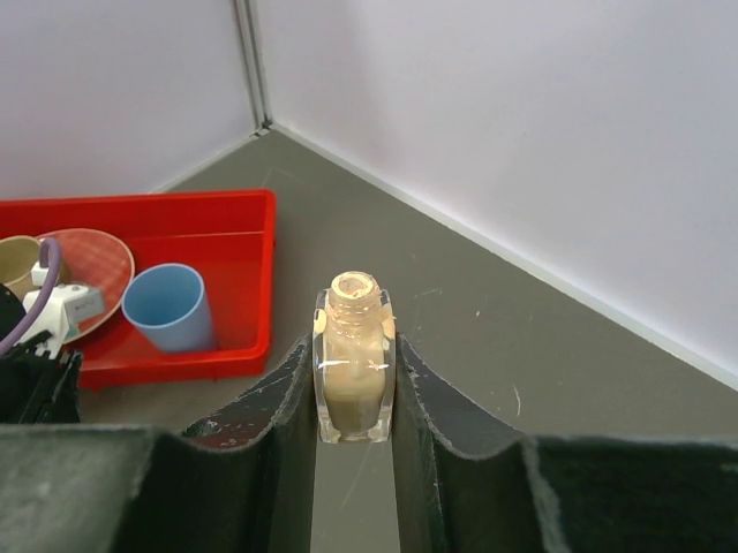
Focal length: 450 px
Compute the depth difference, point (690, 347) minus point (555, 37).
4.2 inches

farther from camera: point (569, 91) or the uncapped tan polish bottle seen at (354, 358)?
point (569, 91)

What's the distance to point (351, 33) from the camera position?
27.6 inches

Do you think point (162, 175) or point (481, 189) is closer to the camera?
point (481, 189)

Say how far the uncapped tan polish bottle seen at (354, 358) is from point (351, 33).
28.2 inches

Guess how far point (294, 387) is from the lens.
3.9 inches

